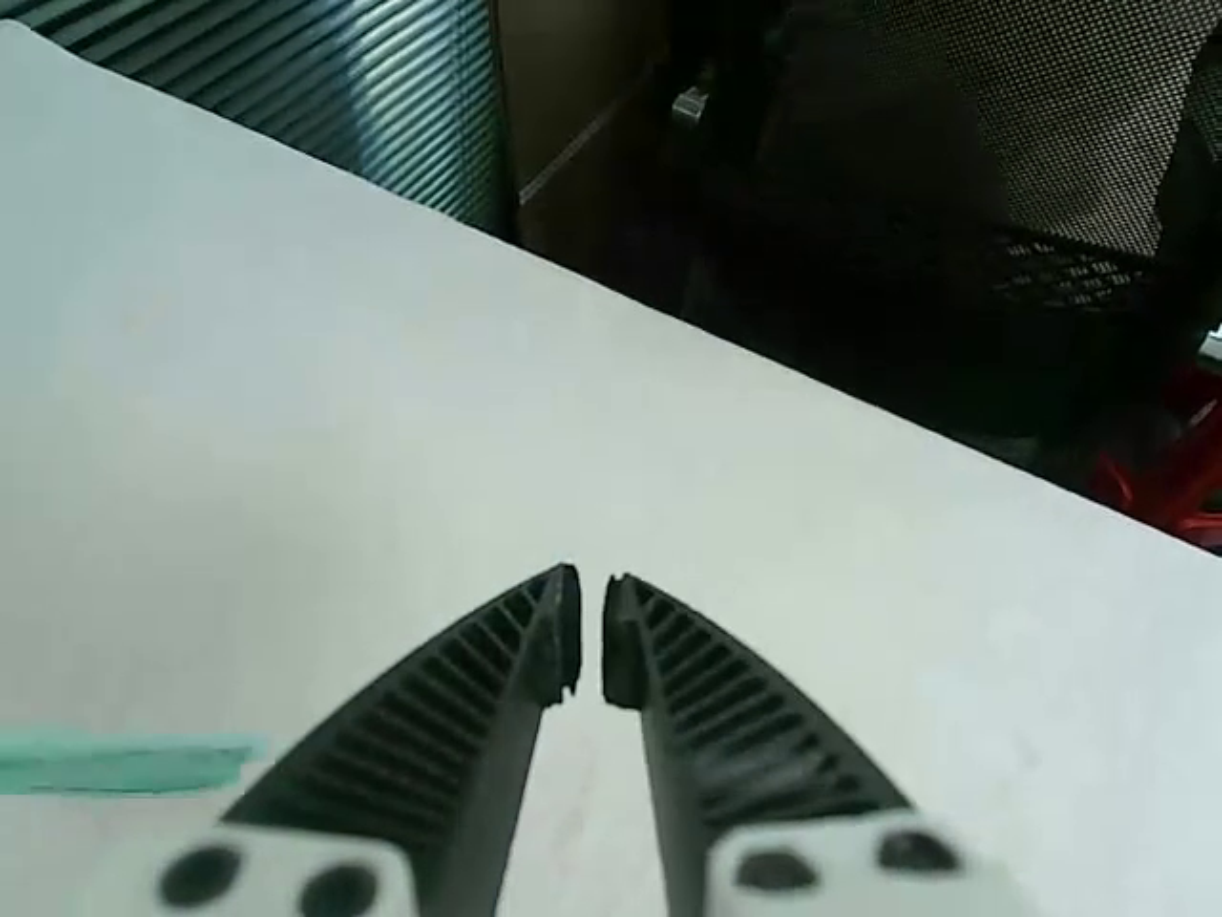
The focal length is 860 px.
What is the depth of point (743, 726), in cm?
10.2
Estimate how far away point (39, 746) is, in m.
0.321
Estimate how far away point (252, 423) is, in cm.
41.2
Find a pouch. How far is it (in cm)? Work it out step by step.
Pixel: (125, 767)
Edge pixels: (131, 794), (132, 739)
Apparent size = sqrt((132 - 131)^2 + (794 - 739)^2) = 55 px
Real size: about 2.0 cm
Depth = focal length * real size / apparent size = 860 * 2.0 / 55 = 31.3 cm
